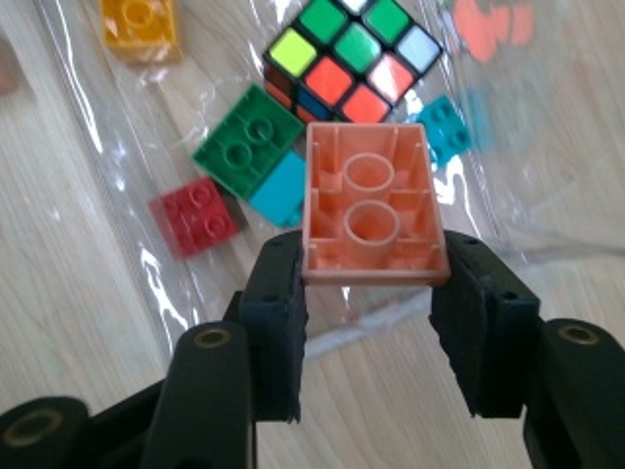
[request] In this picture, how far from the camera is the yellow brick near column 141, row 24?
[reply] From the lens, the yellow brick near column 141, row 24 is about 0.20 m away.
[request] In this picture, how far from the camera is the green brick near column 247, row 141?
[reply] From the lens, the green brick near column 247, row 141 is about 0.21 m away.
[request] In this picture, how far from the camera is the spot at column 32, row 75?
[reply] From the lens, the spot at column 32, row 75 is about 0.21 m away.
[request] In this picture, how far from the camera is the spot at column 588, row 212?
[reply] From the lens, the spot at column 588, row 212 is about 0.25 m away.
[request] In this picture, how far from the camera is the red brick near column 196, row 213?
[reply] From the lens, the red brick near column 196, row 213 is about 0.21 m away.
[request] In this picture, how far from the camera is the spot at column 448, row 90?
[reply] From the lens, the spot at column 448, row 90 is about 0.24 m away.
